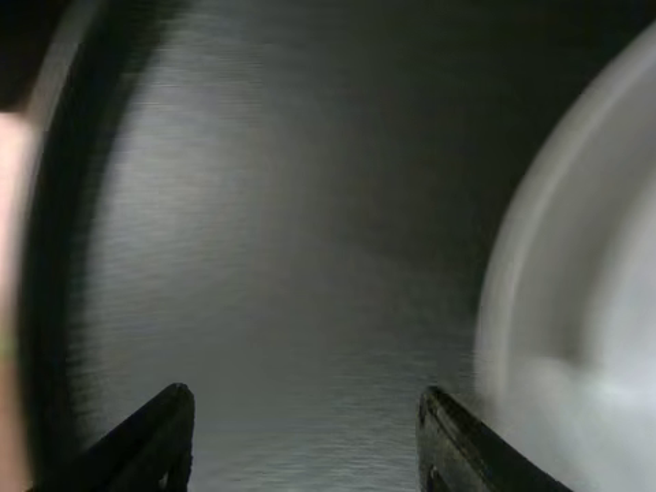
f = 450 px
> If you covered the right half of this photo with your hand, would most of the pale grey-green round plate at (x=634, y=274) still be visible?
no
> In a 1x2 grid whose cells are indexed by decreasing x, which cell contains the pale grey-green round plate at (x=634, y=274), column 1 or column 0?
column 0
